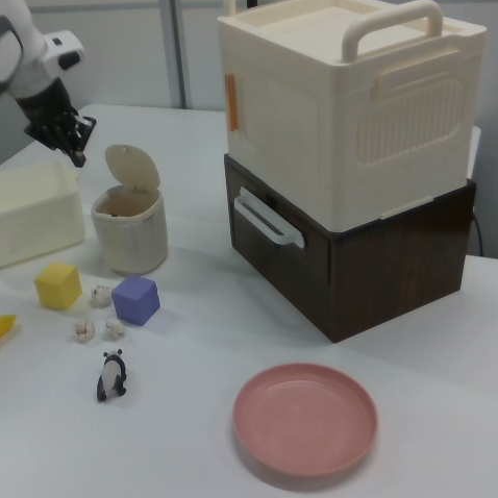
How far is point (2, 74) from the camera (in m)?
0.806
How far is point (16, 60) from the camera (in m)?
0.822
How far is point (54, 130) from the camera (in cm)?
100.7
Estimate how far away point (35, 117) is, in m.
0.951
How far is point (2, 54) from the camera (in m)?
0.800
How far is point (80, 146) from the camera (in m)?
1.019
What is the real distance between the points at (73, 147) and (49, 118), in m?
0.085
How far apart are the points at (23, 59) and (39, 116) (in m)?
0.100
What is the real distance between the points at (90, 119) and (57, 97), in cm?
6.9
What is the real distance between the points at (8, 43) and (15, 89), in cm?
10.2
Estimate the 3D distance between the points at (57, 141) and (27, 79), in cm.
14.5
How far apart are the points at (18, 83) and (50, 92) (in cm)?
5.3
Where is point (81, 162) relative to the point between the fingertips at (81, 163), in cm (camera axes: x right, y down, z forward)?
0.2, 0.0, -1.5
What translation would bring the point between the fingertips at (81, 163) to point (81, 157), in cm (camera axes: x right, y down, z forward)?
0.3, -0.5, -2.4
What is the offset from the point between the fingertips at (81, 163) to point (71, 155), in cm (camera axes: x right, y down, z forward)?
-1.4, -0.8, -2.7
